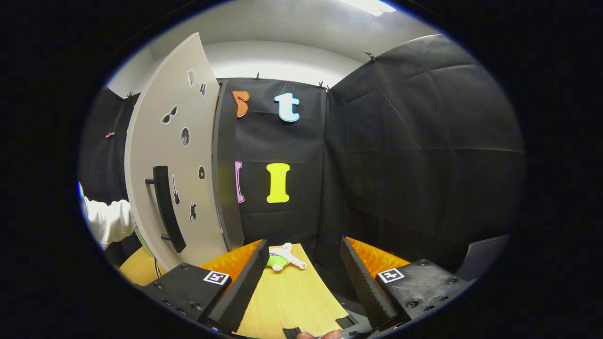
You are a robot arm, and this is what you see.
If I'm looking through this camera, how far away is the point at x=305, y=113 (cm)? 98.4 centimetres
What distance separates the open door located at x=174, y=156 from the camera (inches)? 7.6 inches
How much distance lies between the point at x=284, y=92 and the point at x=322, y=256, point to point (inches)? 55.0 inches
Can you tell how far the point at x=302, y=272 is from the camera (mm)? 573 millimetres
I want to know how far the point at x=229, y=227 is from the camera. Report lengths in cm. 46.2 centimetres
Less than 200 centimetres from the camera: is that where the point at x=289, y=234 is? yes
